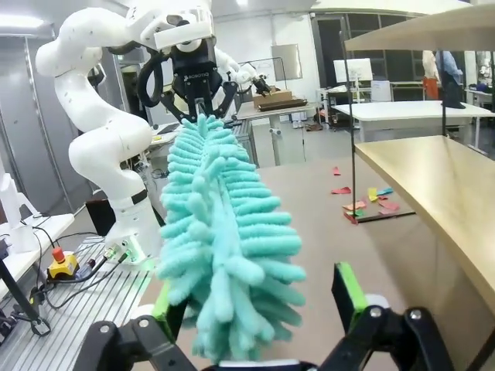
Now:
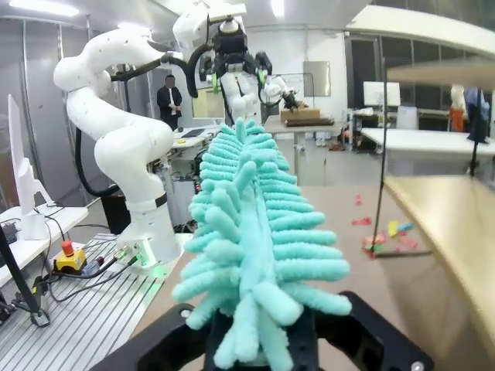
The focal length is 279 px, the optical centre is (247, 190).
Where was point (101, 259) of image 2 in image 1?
[93, 261]
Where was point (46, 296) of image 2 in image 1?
[43, 305]
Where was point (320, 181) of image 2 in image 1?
[300, 162]
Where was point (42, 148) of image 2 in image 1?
[21, 162]
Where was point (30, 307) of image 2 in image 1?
[30, 316]
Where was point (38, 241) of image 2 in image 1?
[29, 253]
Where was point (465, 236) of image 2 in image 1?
[440, 188]
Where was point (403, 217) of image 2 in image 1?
[381, 181]
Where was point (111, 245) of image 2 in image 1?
[100, 247]
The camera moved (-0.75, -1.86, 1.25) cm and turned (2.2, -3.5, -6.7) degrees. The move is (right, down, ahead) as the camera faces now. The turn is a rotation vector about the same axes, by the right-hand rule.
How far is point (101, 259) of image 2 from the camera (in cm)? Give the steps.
In image 1: (93, 261)
Lens distortion: too large to triangulate
Depth ≈ 78.8 cm
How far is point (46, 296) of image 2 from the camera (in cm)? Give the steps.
In image 1: (43, 305)
Lens distortion: too large to triangulate
Depth ≈ 61.9 cm
